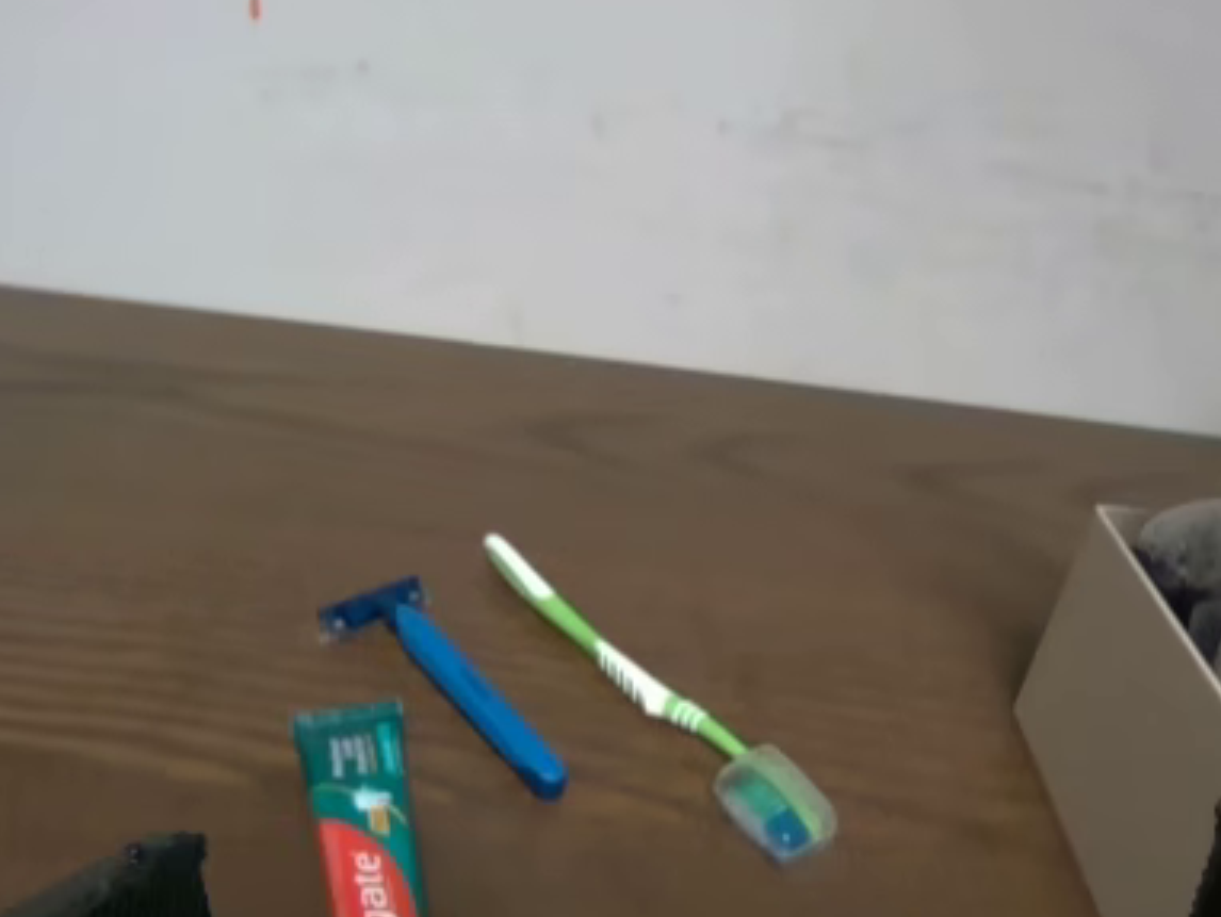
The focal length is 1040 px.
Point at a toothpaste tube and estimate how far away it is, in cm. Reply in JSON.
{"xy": [346, 739], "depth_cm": 31.9}
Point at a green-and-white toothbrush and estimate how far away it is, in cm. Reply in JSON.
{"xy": [775, 800], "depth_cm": 31.8}
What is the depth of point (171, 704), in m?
0.333
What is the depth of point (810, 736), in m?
0.367
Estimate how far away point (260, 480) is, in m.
0.455
